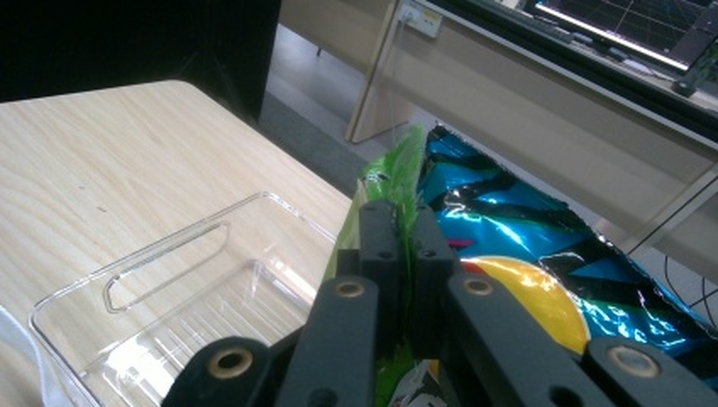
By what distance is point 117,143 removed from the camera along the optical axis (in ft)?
1.23

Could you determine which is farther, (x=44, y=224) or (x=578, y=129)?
(x=578, y=129)

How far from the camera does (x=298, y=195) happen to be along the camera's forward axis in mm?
402

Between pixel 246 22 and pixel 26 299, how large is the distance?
3.902 feet

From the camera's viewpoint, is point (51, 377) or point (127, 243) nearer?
point (51, 377)

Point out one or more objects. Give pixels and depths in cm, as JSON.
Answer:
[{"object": "shiny blue packet", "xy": [517, 246], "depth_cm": 13.2}]

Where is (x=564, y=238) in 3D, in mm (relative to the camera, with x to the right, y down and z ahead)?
(73, 12, 129)

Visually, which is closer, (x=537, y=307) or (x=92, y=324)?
(x=537, y=307)

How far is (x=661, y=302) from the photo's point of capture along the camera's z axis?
0.11 metres

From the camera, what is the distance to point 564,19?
56.21 inches

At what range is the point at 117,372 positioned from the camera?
22.6 cm

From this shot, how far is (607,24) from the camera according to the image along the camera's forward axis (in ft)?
4.47

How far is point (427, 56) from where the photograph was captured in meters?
1.39

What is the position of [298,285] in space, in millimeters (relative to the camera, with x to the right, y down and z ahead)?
(-51, 69, 314)

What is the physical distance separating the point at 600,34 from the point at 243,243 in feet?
5.31

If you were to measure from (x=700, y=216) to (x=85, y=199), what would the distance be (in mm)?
1510

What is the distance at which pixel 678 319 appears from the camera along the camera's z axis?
0.356 ft

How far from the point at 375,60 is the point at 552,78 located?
0.67 meters
